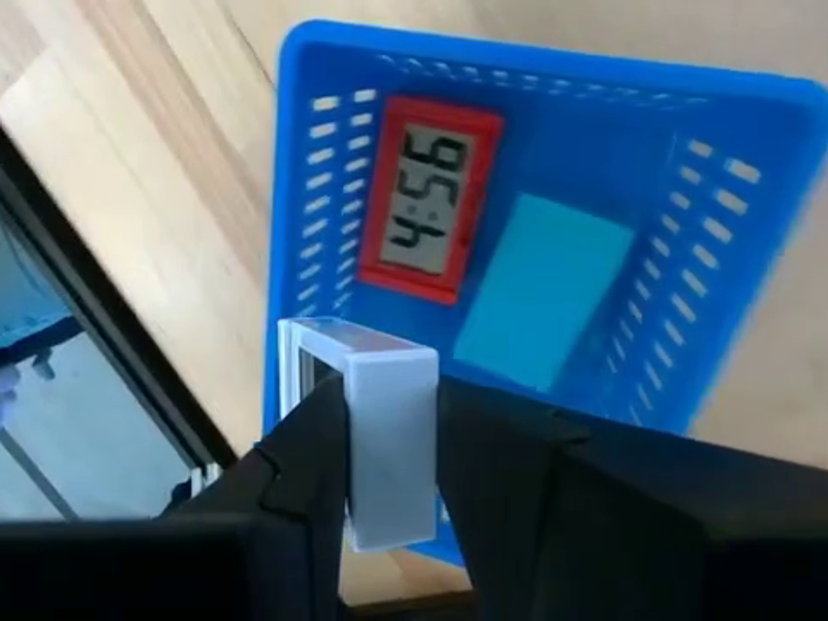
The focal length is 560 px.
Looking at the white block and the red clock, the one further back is the red clock.
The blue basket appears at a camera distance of 4.6 inches.
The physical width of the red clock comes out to 1.4 inches.
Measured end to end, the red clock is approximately 2.5 inches.
